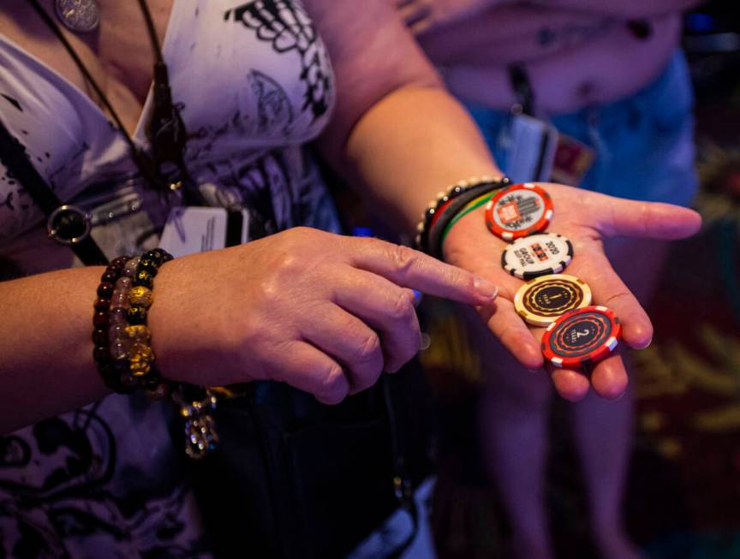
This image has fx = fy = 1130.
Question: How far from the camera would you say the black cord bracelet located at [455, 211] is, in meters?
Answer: 0.636 meters

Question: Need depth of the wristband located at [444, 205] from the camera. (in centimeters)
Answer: 64.2 centimeters

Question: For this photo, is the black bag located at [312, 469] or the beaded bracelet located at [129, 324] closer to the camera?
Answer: the beaded bracelet

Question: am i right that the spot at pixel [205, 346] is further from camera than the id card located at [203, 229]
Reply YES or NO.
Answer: NO

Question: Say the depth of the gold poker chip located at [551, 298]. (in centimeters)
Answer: 59.4 centimeters

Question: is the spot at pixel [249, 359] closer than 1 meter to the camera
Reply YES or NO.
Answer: YES

